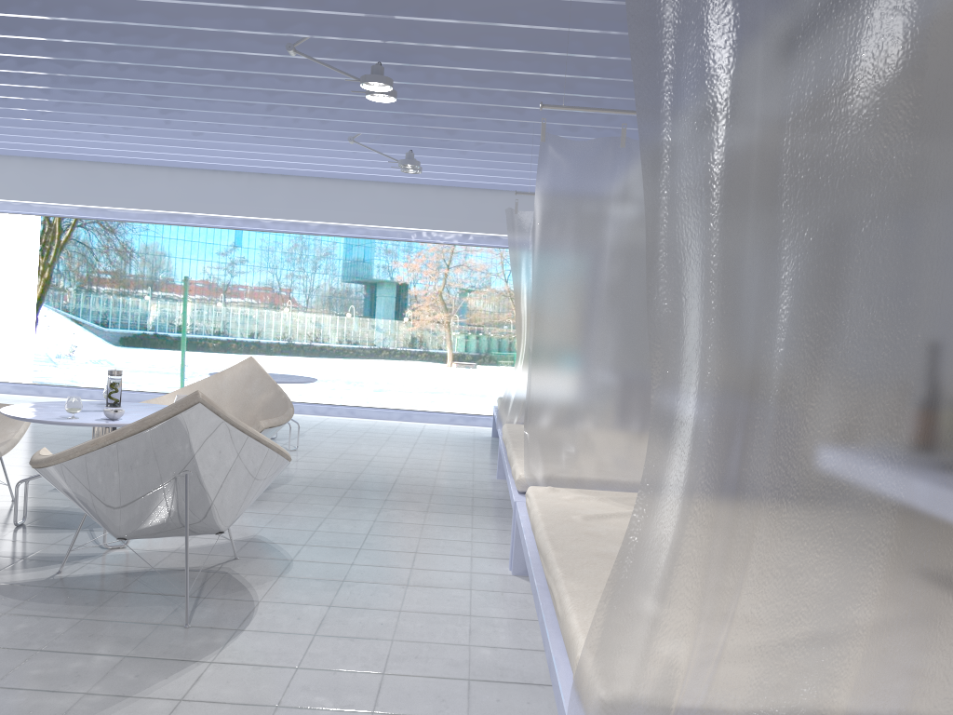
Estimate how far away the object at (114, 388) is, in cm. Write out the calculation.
Endpoints: (113, 369), (112, 407)
True size ≈ 17.5 cm
Size in the image = sqrt((113 - 112)^2 + (407 - 369)^2) = 38 px
Focal length ≈ 830 px
Depth = focal length * true size / size in the image = 830 * 17.5 / 38 = 382.2 cm
